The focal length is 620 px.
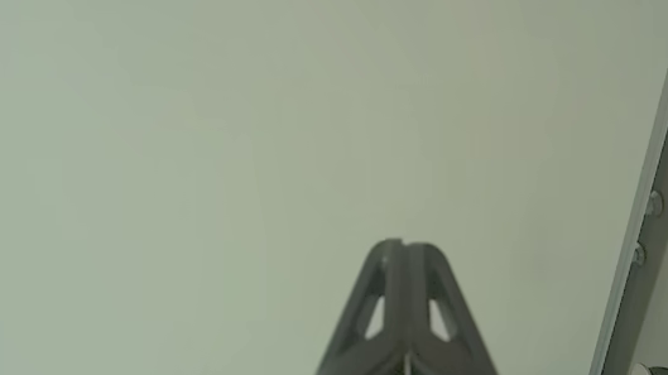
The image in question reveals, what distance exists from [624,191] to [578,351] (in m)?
0.277

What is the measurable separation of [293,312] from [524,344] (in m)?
0.346

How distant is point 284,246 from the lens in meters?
0.793

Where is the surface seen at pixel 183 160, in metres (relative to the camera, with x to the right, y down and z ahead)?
(-0.171, -0.030, 0.732)

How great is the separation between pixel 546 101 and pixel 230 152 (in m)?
0.372

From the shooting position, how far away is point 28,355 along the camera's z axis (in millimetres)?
855

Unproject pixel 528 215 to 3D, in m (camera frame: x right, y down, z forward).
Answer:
(0.252, 0.036, 0.787)

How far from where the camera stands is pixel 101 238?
30.24 inches

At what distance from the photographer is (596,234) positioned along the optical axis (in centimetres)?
80.5

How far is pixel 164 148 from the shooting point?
0.723m

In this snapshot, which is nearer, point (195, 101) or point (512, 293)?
point (195, 101)

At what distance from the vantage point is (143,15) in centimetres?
65.8

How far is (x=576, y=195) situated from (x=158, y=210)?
518 millimetres

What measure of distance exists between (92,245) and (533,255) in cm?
56.1

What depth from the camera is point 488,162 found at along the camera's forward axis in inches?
29.50

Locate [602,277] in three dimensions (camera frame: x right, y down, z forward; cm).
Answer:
(37.7, 12.6, 84.0)

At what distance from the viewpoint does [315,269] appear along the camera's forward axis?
812 millimetres

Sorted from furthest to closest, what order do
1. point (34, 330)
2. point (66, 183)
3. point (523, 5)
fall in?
point (34, 330) → point (66, 183) → point (523, 5)

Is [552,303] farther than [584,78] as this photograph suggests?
Yes

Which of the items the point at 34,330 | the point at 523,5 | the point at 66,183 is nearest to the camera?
the point at 523,5

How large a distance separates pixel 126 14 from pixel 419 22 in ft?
0.994

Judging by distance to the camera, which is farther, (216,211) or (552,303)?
(552,303)

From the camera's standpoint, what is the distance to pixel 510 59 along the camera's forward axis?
69.0 centimetres
